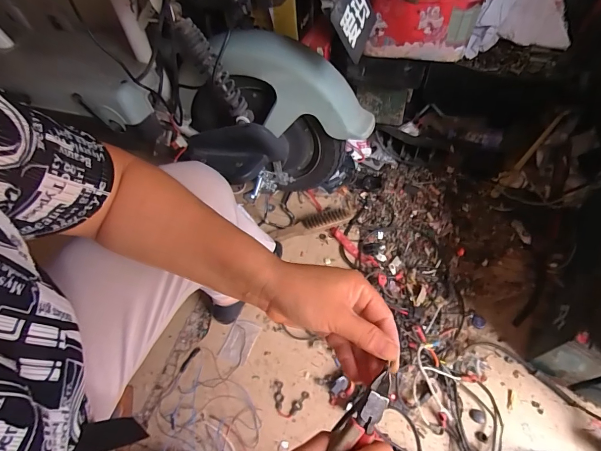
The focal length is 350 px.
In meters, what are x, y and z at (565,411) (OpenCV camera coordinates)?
(0.513, 0.358, 0.676)

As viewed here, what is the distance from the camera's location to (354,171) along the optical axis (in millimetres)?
1016

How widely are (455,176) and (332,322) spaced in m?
0.83

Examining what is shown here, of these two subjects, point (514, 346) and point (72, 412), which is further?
point (514, 346)

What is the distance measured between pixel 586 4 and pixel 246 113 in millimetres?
869

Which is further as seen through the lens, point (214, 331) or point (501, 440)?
point (214, 331)

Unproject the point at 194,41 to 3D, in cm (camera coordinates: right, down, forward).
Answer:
(-18.4, -31.8, 60.8)

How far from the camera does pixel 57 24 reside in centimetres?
104.5

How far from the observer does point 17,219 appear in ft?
0.91

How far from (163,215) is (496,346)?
28.95 inches

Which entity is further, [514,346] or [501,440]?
[514,346]

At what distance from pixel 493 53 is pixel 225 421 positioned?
3.640ft

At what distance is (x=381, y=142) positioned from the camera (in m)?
1.01

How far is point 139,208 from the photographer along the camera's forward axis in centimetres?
33.3

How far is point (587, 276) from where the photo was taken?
74.9cm

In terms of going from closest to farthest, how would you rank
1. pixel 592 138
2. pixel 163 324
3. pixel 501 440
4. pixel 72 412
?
pixel 72 412, pixel 163 324, pixel 501 440, pixel 592 138

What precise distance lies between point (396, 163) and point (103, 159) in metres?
0.84

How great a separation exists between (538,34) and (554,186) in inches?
15.22

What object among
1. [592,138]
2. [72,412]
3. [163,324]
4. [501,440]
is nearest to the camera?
[72,412]

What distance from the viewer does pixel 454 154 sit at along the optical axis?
1045mm

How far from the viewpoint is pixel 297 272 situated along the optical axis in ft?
1.00

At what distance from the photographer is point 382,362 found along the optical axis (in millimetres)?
300

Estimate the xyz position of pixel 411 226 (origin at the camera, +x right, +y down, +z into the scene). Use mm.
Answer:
(291, 3, 916)
